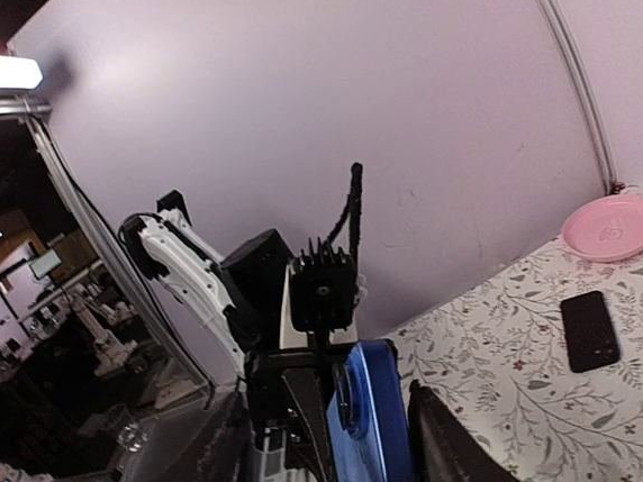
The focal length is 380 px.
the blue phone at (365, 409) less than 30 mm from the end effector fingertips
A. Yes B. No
A.
